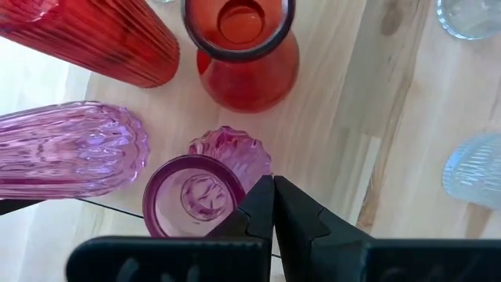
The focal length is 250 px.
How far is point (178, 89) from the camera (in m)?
0.199
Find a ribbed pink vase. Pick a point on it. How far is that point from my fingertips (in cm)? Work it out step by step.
Where the fingertips would meet: pixel (275, 187), depth ≈ 11.0 cm
Ribbed pink vase: pixel (73, 144), depth ≈ 14.1 cm
Forward = object depth - fingertip depth = 14.1 - 11.0 = 3.1 cm
Right of the fingertips ≈ -11.0 cm
Down from the fingertips ≈ -1.8 cm
Total distance = sqrt(forward^2 + right^2 + down^2) = sqrt(3.1^2 + (-11.0)^2 + (-1.8)^2) = 11.6 cm
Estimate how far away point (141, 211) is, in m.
0.204
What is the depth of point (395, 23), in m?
0.233
